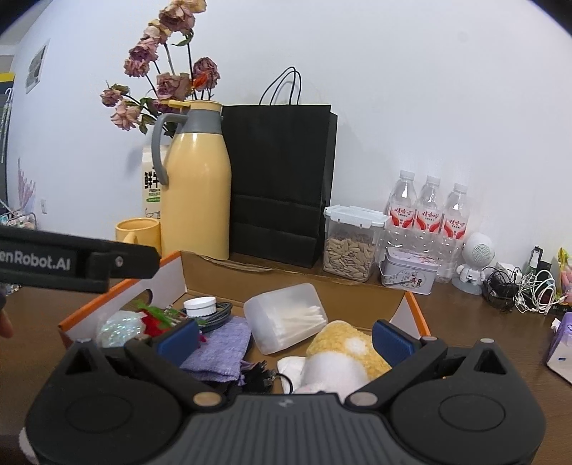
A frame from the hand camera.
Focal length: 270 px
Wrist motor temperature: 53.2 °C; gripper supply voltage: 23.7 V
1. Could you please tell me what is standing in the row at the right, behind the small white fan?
Clear plastic water bottles
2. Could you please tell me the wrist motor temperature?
The wrist motor temperature is 53.2 °C.
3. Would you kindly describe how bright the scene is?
Bright and evenly lit
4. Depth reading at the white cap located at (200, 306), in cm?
28.9 cm
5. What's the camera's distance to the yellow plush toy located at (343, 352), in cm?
20.5 cm
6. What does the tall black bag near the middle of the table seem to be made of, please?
Paper or card
